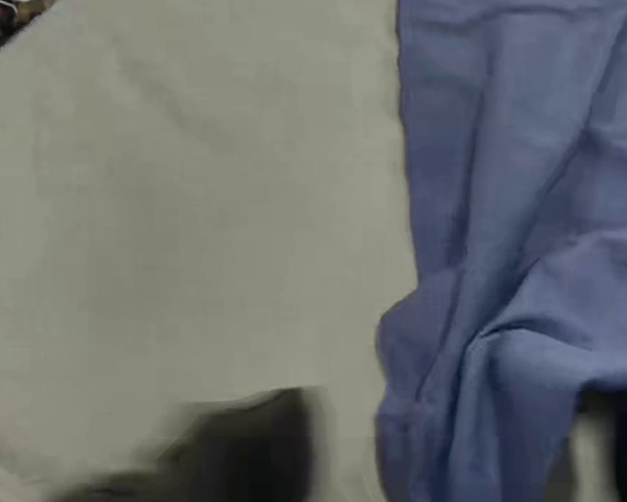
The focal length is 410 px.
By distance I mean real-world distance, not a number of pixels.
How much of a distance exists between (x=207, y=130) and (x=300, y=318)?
14.3 centimetres

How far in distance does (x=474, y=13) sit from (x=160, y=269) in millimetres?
270

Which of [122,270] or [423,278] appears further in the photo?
[122,270]

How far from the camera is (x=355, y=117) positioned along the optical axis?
225 millimetres

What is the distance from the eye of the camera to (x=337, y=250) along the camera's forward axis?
7.15 inches

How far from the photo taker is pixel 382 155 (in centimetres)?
20.5

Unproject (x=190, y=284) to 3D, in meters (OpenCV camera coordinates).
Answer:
(-0.059, 0.016, 0.193)

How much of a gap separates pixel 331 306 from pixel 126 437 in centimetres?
11.3

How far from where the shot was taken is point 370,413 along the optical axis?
0.146 m

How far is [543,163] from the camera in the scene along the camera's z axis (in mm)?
169

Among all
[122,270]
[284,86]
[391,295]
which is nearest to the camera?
[391,295]

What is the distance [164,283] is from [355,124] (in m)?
0.131

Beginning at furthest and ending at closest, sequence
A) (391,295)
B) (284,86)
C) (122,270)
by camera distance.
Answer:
(284,86)
(122,270)
(391,295)

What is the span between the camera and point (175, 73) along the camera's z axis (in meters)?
0.310

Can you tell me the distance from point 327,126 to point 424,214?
0.274ft

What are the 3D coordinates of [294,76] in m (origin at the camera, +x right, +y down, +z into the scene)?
(-0.018, -0.117, 0.266)

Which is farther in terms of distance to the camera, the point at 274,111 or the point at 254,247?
the point at 274,111

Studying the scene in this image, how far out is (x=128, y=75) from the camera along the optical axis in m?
0.335

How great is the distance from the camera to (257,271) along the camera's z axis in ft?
0.615

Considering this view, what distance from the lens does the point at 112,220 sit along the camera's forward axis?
0.230m

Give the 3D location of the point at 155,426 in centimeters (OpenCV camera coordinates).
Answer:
(-7.2, 7.4, 16.4)

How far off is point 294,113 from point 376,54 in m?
0.080

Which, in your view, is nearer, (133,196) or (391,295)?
(391,295)
